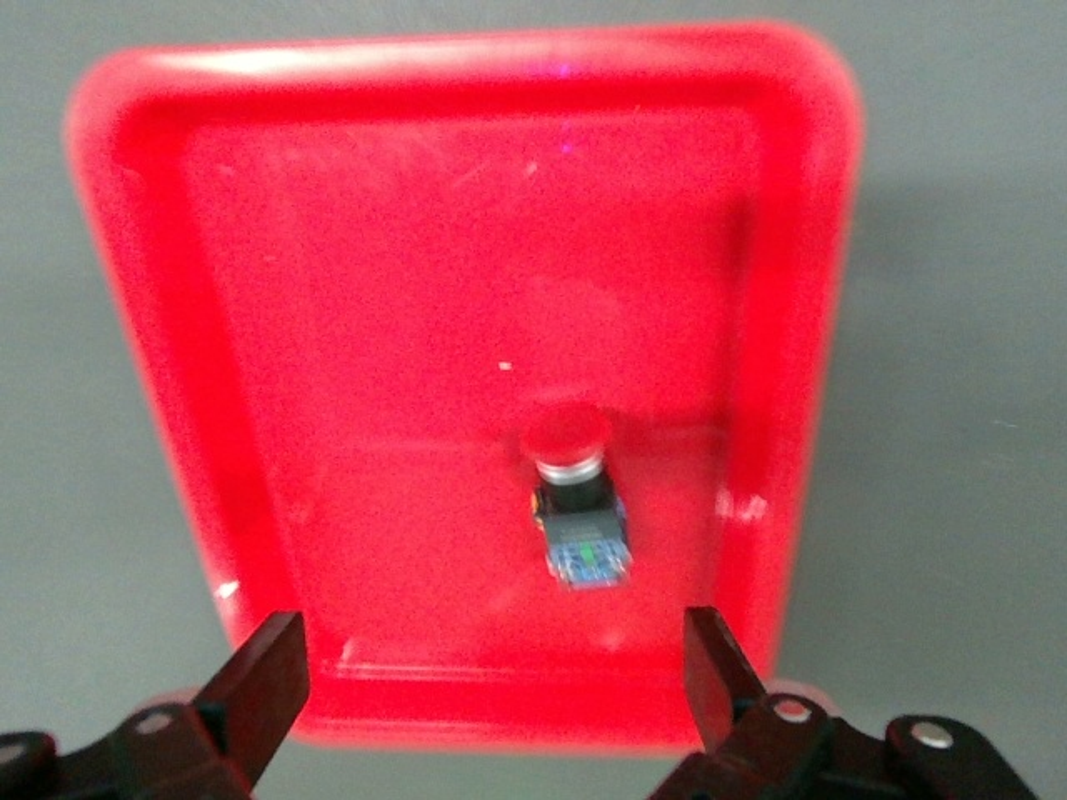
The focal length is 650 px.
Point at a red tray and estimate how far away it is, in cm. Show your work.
Pixel: (379, 250)
Opposite edges: (156, 409), (819, 382)
Size in pixels = sqrt((819 - 156)^2 + (409 - 382)^2) = 664 px
Real size: about 27.2 cm
Distance from the camera = focal length * real size / size in pixels = 650 * 27.2 / 664 = 26.6 cm
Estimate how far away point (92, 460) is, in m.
0.313
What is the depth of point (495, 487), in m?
0.308
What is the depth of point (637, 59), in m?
0.211
